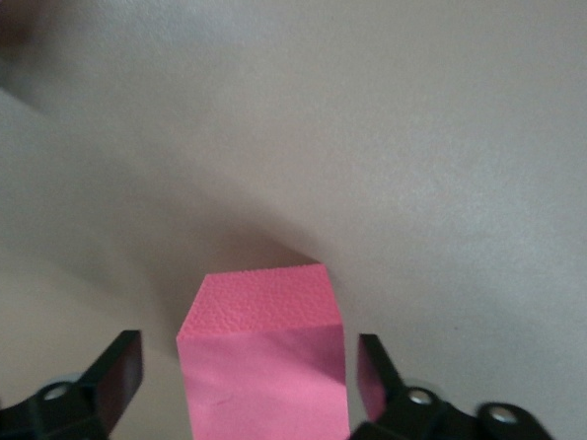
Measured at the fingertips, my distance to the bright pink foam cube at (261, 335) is 0.039 m.
